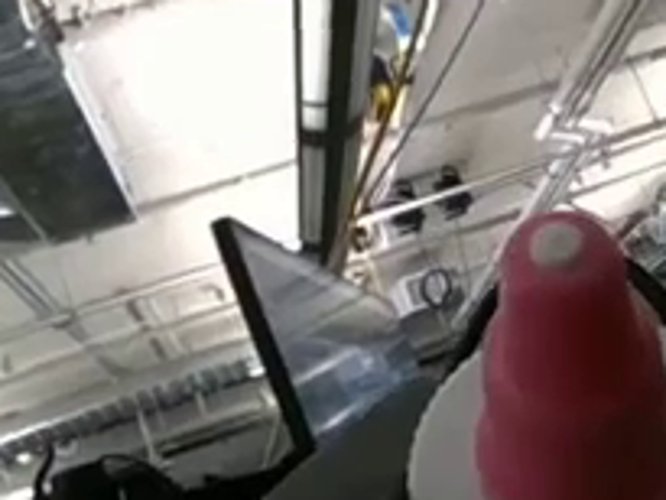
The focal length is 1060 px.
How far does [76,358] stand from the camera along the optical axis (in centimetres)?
540.5

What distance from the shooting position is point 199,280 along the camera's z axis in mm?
5186

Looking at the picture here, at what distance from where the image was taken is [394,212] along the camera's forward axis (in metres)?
5.30

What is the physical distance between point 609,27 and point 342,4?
203.1 centimetres

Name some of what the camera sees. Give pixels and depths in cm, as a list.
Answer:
- pink cap (573, 420): 6.9 cm

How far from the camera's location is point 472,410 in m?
0.08

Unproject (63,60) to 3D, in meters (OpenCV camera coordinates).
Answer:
(-0.717, -0.520, 3.014)

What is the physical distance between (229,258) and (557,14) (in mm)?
3394

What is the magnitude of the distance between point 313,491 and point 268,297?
836 millimetres

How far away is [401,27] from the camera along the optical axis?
368.5 centimetres

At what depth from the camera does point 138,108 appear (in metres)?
3.72

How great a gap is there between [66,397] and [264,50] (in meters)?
2.50

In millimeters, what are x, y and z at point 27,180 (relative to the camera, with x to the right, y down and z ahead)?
(-899, -213, 3355)

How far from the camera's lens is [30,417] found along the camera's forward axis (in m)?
5.37

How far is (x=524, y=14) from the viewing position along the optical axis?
12.926ft
